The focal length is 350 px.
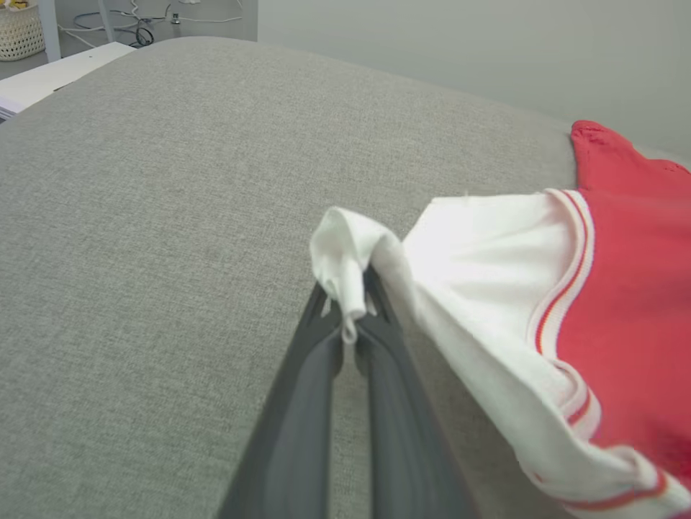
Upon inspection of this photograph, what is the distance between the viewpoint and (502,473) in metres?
0.148

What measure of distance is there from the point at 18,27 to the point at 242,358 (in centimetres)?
131.0

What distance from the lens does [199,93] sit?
28.4 centimetres

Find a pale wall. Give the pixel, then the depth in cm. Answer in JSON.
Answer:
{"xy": [521, 58], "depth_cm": 57.1}

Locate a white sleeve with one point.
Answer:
(485, 246)

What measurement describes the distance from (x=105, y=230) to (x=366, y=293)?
160 millimetres

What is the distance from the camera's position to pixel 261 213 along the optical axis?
20.4 centimetres

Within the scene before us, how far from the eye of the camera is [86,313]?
15.3 cm

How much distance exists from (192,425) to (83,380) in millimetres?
49

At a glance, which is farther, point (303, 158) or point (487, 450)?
point (303, 158)

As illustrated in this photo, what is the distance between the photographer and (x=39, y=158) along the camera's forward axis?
0.209 m

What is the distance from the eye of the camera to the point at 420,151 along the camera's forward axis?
0.275 metres

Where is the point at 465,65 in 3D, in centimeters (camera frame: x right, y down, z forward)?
(20.7, -33.6, 59.9)

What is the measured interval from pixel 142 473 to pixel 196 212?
12.7 cm

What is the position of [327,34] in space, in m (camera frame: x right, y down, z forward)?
(-0.033, -0.402, 0.609)

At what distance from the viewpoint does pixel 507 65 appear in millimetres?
585

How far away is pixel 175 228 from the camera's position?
0.187 m

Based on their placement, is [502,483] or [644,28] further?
[644,28]

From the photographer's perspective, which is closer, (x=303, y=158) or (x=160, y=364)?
(x=160, y=364)
